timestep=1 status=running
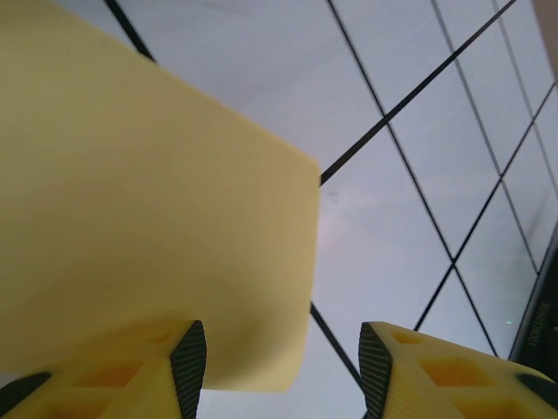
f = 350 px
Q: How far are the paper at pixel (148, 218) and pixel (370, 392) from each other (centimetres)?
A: 8.0 cm
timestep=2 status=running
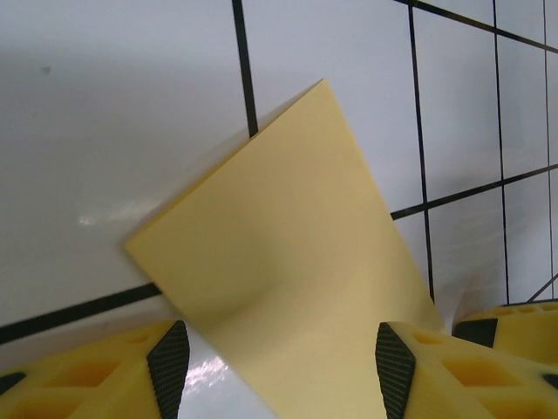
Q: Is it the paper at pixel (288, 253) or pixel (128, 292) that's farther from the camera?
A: the paper at pixel (288, 253)
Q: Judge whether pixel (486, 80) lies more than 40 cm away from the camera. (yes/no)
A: no
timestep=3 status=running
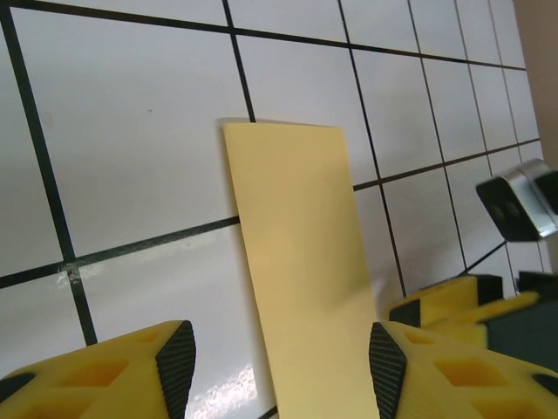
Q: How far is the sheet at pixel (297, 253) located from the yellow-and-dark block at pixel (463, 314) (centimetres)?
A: 8.8 cm
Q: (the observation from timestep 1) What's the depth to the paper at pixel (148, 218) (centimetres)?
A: 10.8 cm
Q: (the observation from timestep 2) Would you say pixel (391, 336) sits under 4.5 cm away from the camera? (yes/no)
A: no
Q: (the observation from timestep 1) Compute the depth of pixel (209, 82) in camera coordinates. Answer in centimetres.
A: 12.4 cm
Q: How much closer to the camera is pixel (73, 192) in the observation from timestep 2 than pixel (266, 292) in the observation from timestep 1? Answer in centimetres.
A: 4.9 cm
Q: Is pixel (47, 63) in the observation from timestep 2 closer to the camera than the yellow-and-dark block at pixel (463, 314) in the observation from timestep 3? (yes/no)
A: yes
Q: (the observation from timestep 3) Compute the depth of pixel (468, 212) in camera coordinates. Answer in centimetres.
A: 33.1 cm
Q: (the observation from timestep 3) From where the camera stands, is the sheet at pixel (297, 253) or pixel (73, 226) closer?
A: pixel (73, 226)
